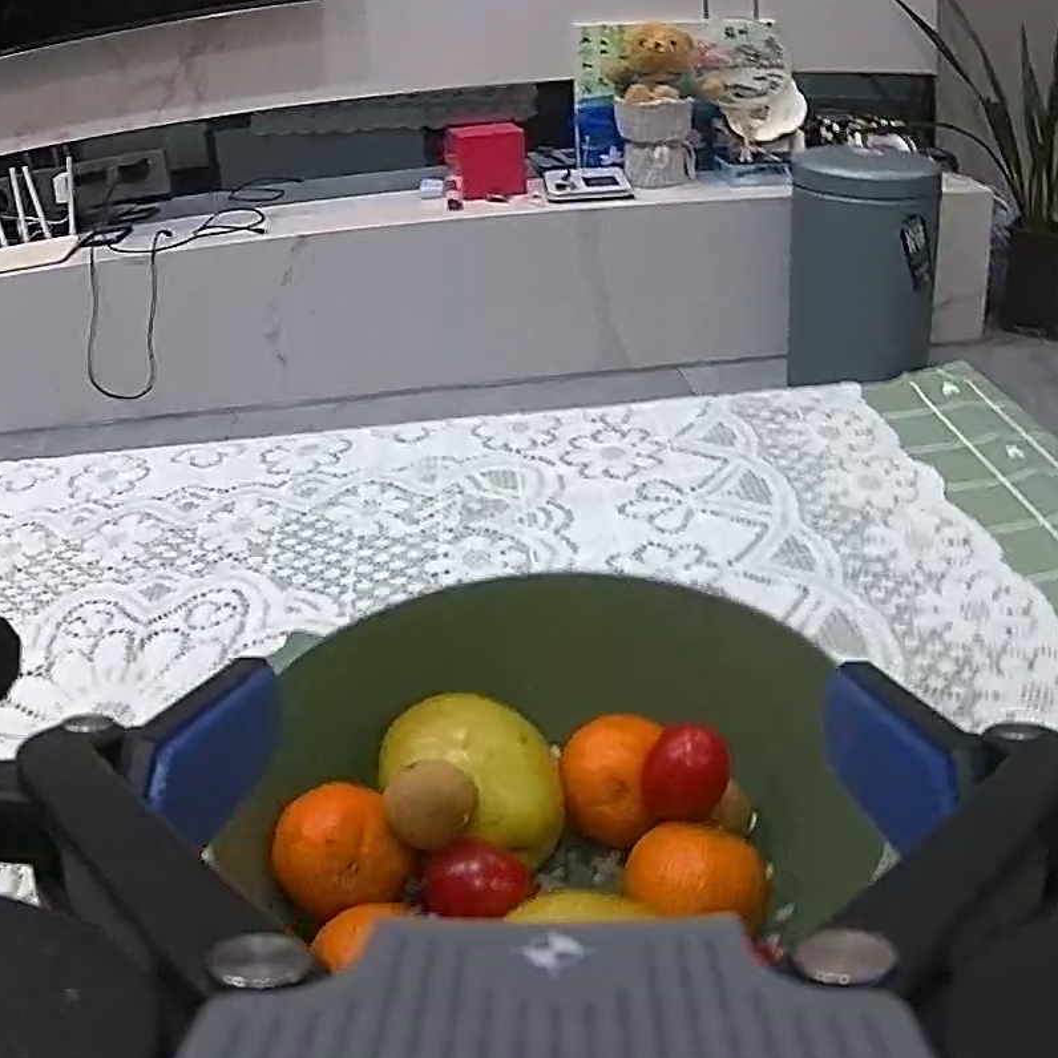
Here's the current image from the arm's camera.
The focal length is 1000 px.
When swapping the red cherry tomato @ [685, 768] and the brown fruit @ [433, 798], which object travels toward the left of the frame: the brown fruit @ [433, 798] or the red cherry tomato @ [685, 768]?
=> The red cherry tomato
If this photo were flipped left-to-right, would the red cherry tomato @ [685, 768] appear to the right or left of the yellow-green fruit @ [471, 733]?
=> Left
